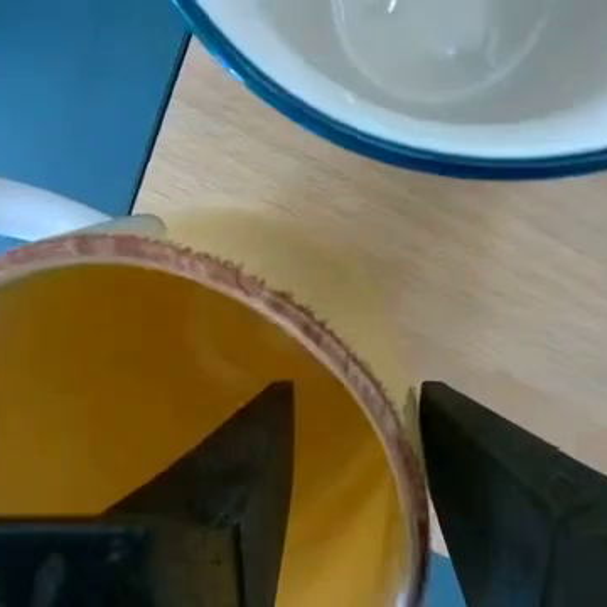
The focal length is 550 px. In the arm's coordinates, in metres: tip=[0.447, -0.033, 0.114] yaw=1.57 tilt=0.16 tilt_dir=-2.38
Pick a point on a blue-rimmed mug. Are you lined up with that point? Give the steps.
Blue-rimmed mug: pixel (491, 102)
Spot straight below the gripper: (364, 319)
Offset right in the picture: about 0.034 m
Offset up in the picture: about 0.065 m
Picture right, in the arm's axes = (cos(yaw), sin(yaw)) = (cos(1.57), sin(1.57)) = (0.001, 1.000)
Picture up, in the arm's axes = (-sin(yaw), cos(yaw)) = (-1.000, 0.001)
Move = offset right * picture right + offset up * picture up = 0.034 * (0.001, 1.000) + 0.065 * (-1.000, 0.001) = (-0.065, 0.034) m
Target = tip + move = (0.447, -0.033) + (-0.065, 0.034) = (0.382, 0.001) m
Length of the move = sqrt((-0.065)^2 + 0.034^2) = 0.073 m
Lined up (within 0.02 m)? 0.073 >= 0.02, so no
